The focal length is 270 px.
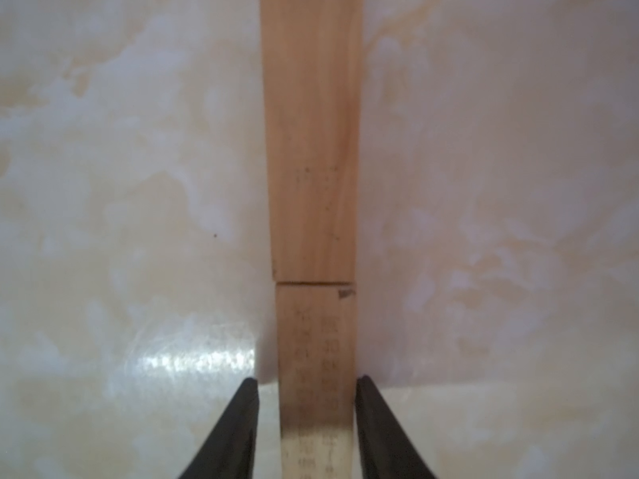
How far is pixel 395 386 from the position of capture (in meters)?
0.101

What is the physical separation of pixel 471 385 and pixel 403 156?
8.1 cm

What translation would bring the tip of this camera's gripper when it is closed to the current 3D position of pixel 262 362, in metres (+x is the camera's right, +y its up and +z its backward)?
(-0.016, 0.008, -0.003)

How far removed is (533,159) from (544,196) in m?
0.011

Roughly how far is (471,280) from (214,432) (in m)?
0.088

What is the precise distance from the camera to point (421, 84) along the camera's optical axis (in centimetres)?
7.9

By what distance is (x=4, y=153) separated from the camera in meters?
0.080

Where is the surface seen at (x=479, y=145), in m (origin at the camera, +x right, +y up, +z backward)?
(0.047, 0.026, -0.083)

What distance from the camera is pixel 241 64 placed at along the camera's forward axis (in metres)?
0.077

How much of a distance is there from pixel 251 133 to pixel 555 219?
3.82 inches

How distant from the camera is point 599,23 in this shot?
0.252 ft

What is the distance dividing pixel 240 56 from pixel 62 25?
0.172 feet

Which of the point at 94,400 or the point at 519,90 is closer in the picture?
the point at 519,90

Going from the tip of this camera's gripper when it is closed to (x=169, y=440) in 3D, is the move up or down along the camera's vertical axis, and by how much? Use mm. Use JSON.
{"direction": "down", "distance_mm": 26}

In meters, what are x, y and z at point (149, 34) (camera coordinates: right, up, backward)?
(-0.049, 0.055, -0.074)

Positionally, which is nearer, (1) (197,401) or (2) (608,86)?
(2) (608,86)

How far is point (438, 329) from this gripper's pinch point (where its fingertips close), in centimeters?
5.2

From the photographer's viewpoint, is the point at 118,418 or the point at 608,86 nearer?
the point at 608,86

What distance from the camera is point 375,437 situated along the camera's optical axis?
0.071 metres

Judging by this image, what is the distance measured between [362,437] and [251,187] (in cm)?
8.2

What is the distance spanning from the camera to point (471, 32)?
0.076 meters

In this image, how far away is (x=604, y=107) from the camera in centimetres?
8.1

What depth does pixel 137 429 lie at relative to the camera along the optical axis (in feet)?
0.343

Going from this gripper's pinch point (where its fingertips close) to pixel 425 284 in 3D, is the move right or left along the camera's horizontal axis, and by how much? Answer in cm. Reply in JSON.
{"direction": "right", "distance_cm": 4.1}

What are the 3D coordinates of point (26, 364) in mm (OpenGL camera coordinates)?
(-115, -46, -97)
